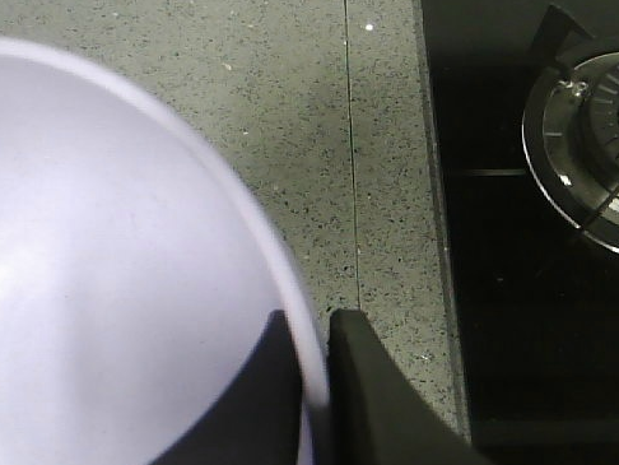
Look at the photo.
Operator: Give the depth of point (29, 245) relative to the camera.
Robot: 16.6 cm
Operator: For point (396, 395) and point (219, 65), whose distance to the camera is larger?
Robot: point (219, 65)
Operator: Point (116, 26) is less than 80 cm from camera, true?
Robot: yes
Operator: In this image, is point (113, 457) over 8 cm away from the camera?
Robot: yes
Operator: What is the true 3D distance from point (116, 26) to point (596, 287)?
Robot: 39.8 cm
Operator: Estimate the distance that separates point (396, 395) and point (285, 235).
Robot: 33.2 cm
